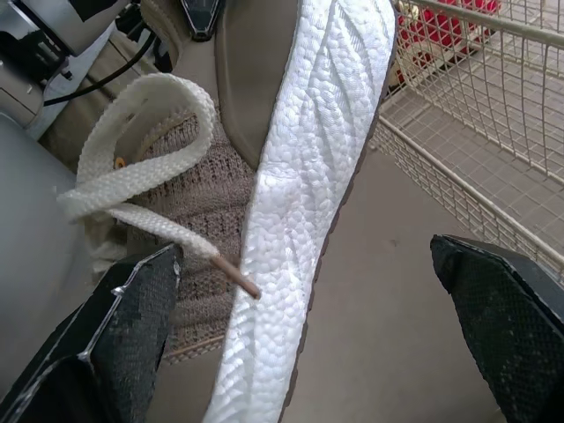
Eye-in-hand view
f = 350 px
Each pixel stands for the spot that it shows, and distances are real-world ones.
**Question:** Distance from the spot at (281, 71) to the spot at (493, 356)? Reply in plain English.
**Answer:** Looks like 3.9 inches.

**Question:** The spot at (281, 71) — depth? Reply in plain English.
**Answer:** Depth: 4.5 inches.

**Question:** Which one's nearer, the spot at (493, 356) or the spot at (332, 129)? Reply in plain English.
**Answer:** the spot at (493, 356)

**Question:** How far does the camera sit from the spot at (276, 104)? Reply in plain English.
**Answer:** 4.1 inches or so.

